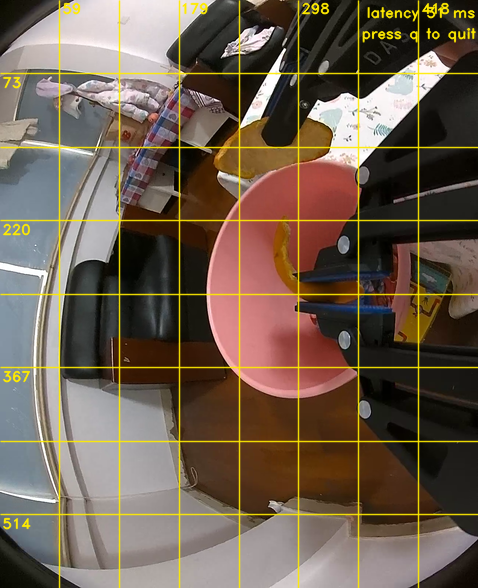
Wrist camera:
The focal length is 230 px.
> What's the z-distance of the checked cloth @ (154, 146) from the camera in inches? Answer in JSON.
{"result_in": 52.4}
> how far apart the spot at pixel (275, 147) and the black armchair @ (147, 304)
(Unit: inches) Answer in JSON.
{"result_in": 40.9}
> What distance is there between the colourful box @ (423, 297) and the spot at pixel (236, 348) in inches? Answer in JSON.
{"result_in": 11.5}
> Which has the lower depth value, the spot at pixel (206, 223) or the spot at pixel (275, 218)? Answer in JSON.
{"result": "spot at pixel (275, 218)"}
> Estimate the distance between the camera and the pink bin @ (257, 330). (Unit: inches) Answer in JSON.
{"result_in": 10.9}
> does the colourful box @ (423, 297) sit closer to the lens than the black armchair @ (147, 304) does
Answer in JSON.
{"result": true}
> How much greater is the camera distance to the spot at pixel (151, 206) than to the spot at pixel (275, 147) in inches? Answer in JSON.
{"result_in": 70.7}
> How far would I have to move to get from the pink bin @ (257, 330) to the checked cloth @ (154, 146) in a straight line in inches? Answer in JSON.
{"result_in": 66.4}
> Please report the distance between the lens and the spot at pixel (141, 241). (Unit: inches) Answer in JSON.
{"result_in": 42.7}
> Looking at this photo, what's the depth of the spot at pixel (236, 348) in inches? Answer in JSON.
{"result_in": 9.5}
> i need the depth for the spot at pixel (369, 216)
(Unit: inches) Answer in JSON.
{"result_in": 2.5}
